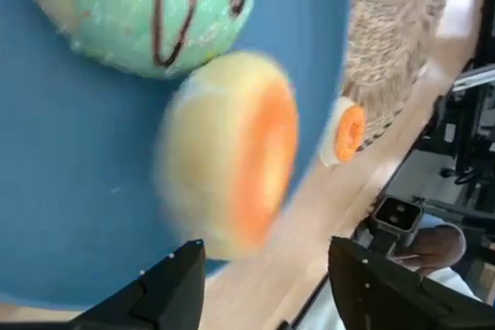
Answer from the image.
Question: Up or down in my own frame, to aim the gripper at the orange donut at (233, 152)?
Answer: up

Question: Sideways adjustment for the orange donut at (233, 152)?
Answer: 0.010 m to the left

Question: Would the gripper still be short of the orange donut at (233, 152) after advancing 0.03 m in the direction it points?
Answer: no

